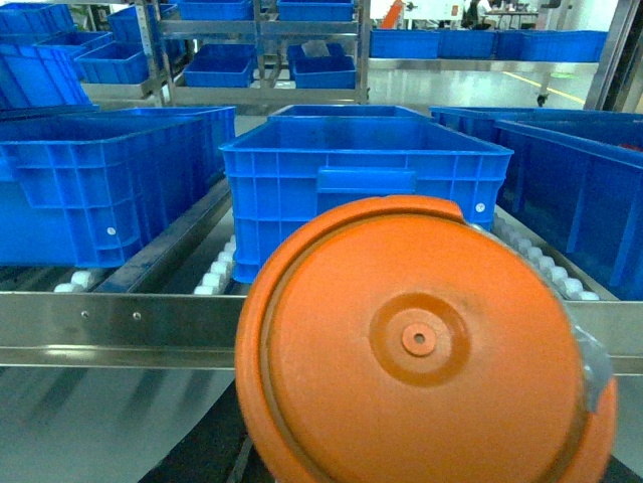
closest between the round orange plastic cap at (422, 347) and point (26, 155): the round orange plastic cap at (422, 347)
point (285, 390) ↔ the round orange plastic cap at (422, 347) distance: 26 mm
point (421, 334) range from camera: 74 mm
